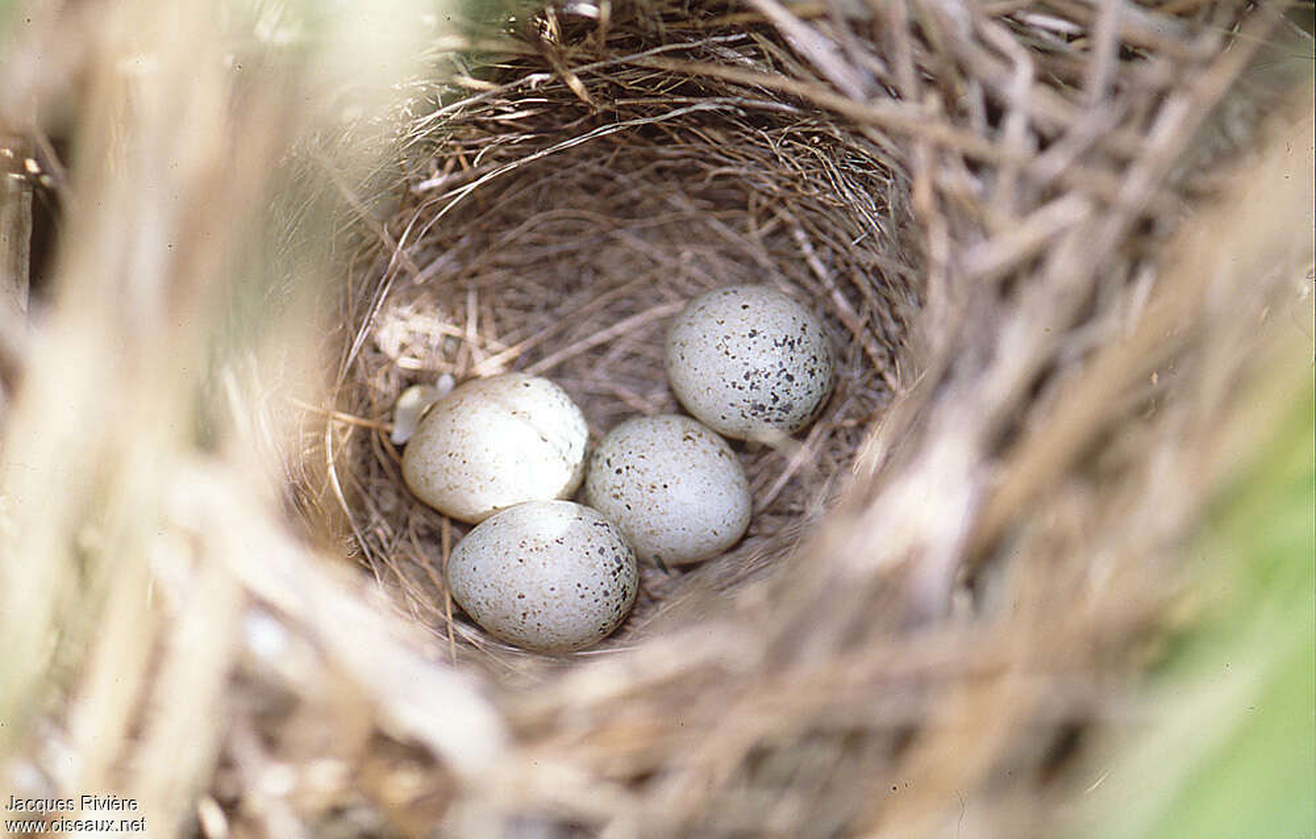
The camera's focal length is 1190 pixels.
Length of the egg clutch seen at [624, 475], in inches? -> 1.8 inches
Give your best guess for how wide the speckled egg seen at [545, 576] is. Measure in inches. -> 0.6 inches
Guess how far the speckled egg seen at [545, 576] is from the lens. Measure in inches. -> 4.4 inches
